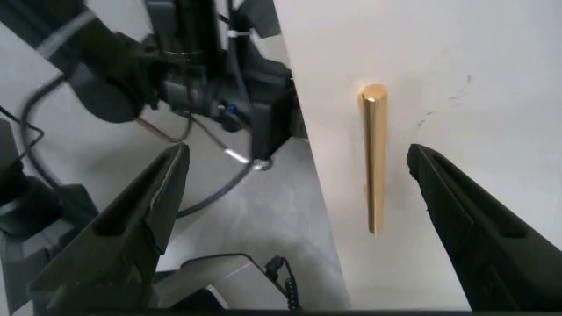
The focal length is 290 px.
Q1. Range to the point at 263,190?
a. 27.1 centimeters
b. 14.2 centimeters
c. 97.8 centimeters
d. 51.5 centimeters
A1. c

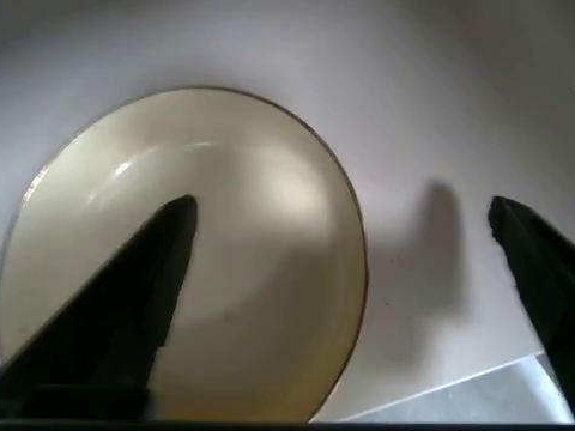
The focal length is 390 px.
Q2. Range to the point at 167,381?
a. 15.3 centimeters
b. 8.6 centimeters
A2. a

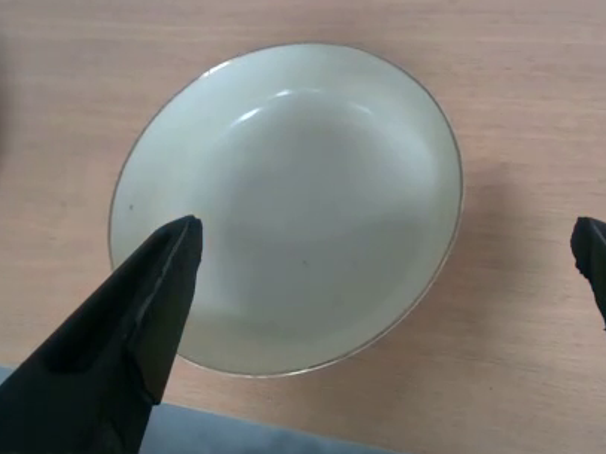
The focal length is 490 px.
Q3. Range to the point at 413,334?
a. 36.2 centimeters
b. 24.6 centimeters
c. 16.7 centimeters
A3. c

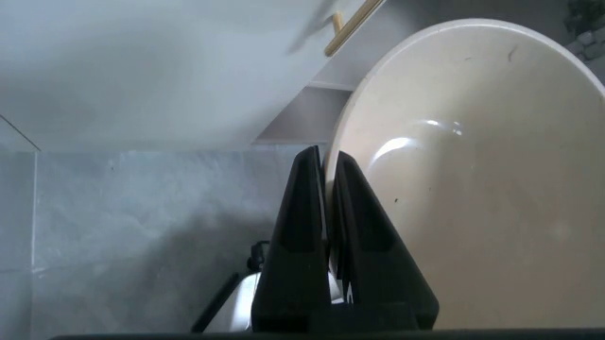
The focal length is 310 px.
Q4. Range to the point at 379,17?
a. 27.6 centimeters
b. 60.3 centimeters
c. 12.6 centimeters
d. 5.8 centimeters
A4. b

